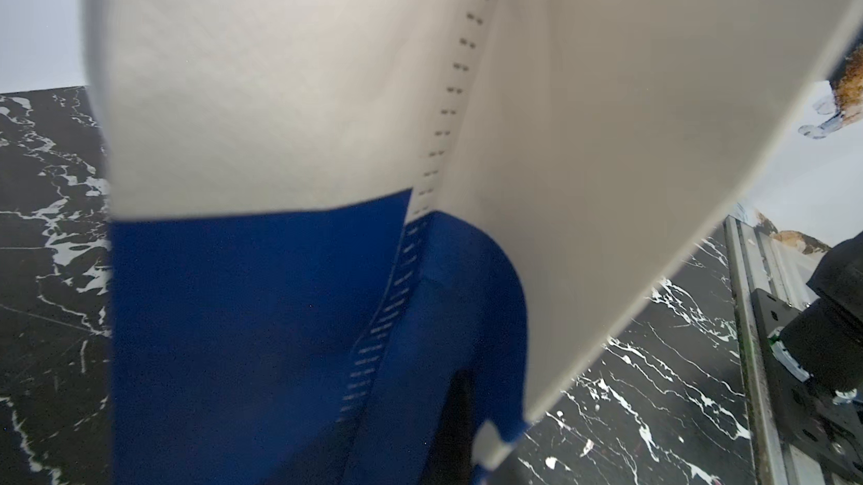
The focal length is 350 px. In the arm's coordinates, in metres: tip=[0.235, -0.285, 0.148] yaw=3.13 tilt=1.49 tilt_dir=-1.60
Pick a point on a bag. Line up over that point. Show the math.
Bag: at (309, 105)
Spot straight below the gripper: below the image
Error right in the image ~ -0.045 m
Error up in the image ~ -0.006 m, ignoring height (the point only appears above the landing spot because of the viewpoint)
Image right, in the arm's axes = (cos(yaw), sin(yaw)) = (cos(3.13), sin(3.13)) = (-1.000, 0.012)
Image up, in the arm's axes = (-sin(yaw), cos(yaw)) = (-0.012, -1.000)
Move = error right * image right + error up * image up = -0.045 * (-1.000, 0.012) + (-0.006) * (-0.012, -1.000) = (0.045, 0.005) m
New position = tip + move = (0.235, -0.285) + (0.045, 0.005) = (0.280, -0.280) m
Distance to move = sqrt(0.045**2 + 0.005**2) = 0.045 m
Lined up already (within 0.02 m)? 0.045 >= 0.02, so no
